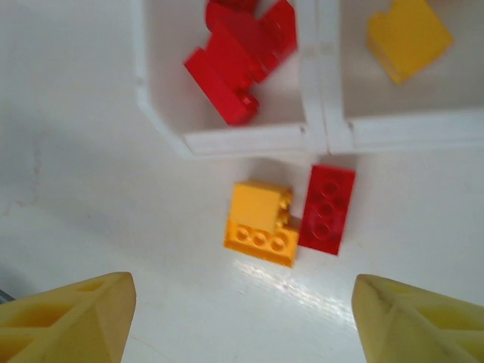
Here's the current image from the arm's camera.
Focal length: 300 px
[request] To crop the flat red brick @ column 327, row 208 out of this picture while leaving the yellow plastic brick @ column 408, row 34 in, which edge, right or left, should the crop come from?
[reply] left
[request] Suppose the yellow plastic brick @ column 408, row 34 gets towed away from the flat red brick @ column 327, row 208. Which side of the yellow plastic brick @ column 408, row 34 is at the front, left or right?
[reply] right
